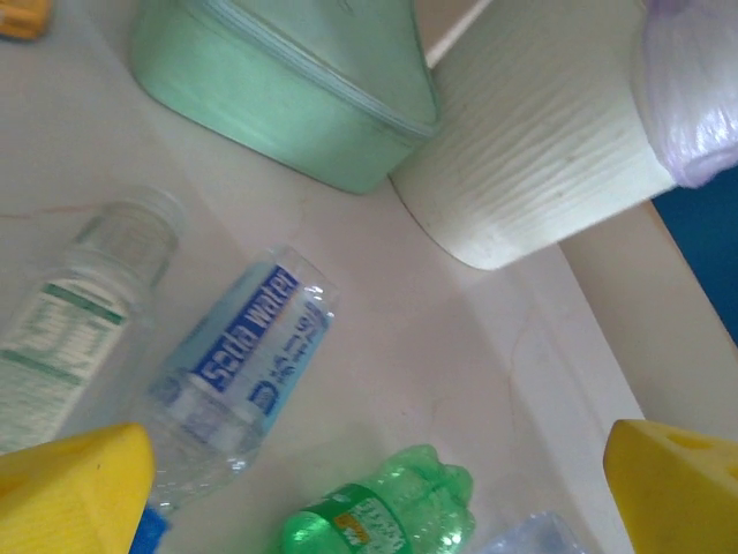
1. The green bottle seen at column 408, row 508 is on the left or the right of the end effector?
Right.
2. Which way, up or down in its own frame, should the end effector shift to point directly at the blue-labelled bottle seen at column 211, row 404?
Down.
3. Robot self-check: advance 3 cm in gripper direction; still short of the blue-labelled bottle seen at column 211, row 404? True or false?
True.
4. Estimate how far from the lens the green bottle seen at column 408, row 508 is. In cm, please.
22.7 cm.
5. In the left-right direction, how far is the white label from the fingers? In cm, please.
11.1 cm left.
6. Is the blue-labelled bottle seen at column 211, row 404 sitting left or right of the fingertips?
Left.
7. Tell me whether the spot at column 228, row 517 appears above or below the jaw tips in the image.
Below.
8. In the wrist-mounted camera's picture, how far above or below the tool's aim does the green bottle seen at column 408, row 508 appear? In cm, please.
13.1 cm down.
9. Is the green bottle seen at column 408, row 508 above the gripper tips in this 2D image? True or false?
False.
